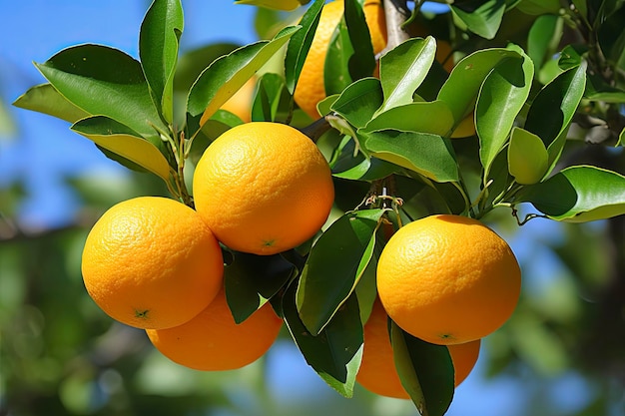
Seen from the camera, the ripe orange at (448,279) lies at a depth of 67.8 centimeters.
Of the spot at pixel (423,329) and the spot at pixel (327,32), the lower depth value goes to the spot at pixel (423,329).
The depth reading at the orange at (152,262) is 69.3 centimeters.
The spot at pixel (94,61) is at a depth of 77.1 centimeters.
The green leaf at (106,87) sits 77.0 centimeters from the camera.
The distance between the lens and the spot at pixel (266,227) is 69.4 centimeters.
